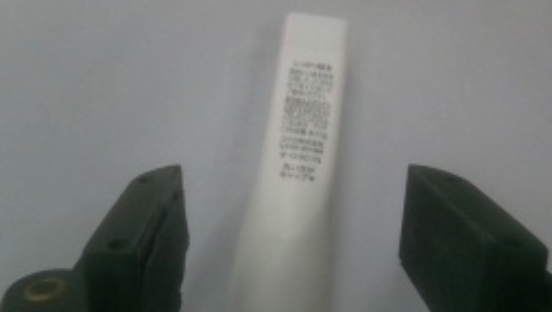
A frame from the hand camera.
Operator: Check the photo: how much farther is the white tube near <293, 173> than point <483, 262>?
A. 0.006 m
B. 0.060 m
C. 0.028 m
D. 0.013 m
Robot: B
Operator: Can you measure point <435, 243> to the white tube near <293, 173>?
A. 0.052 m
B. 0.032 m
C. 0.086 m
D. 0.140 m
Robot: A
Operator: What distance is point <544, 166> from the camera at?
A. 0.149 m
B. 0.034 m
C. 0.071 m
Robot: A
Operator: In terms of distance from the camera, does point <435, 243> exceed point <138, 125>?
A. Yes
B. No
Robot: B
